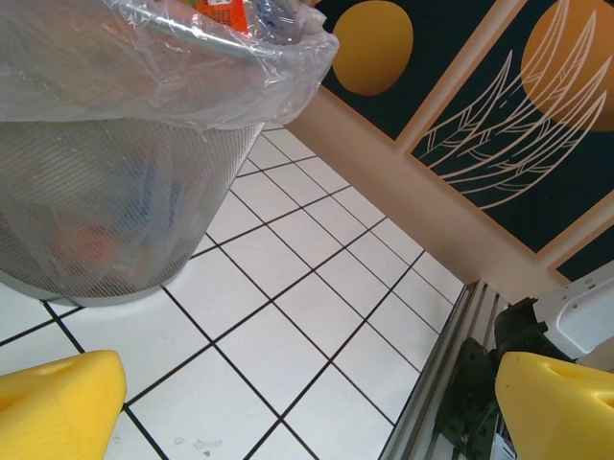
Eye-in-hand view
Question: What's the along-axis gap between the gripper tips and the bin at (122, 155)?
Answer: 16.8cm

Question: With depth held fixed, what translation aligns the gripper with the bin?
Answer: 11.9cm left and 0.9cm up

